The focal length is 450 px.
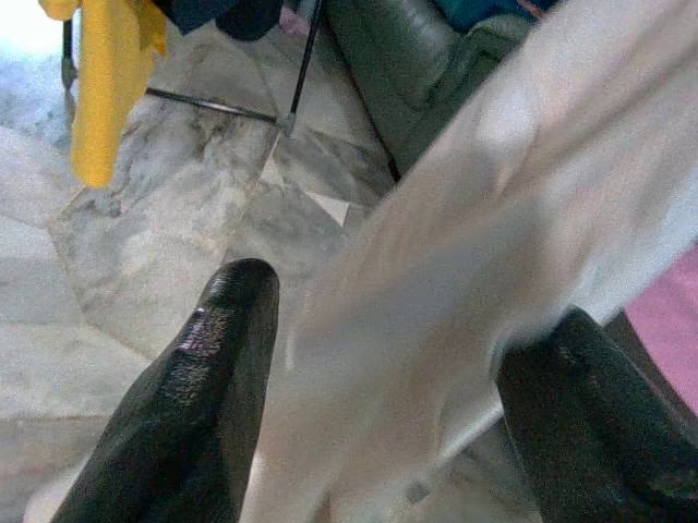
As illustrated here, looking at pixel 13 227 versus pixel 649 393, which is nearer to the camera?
pixel 649 393

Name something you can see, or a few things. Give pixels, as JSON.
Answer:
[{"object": "cloth", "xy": [491, 219]}]

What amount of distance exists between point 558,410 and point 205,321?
0.058 metres

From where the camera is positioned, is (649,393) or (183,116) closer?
(649,393)

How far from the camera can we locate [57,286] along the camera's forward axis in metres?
0.737

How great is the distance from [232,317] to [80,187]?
95.3 centimetres

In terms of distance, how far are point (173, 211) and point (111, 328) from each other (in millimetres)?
286

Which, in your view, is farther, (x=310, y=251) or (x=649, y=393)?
(x=310, y=251)

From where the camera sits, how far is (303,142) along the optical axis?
4.170ft

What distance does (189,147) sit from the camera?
104.9 cm

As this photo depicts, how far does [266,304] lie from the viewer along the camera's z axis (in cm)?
8.4

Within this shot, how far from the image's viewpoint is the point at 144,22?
0.608 metres

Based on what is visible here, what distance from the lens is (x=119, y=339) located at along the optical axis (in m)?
0.732

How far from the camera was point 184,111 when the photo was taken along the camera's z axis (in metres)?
1.117

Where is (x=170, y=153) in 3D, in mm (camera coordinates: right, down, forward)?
(-419, -252, 1012)

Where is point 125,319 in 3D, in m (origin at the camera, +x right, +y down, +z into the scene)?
(-0.390, 0.100, 0.755)

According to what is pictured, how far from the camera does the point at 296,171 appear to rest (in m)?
1.179

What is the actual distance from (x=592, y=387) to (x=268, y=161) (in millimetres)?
1146
